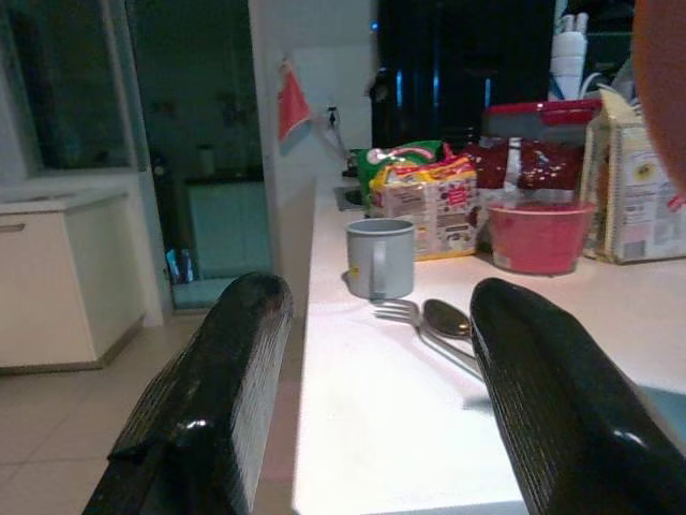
what depth is the point at [450, 322] at
=> 0.388 meters
Would the point at [431, 428] be farther from the viewpoint than the red bowl at [539, 234]? Write 1 for yes and 0 for no.
=> 0
How far is the point at [357, 288] from where the picture was taken?
=> 0.484 meters
i need the depth for the point at [413, 117]
=> 0.729 meters
The point at [511, 229] — depth?
=> 0.528 meters
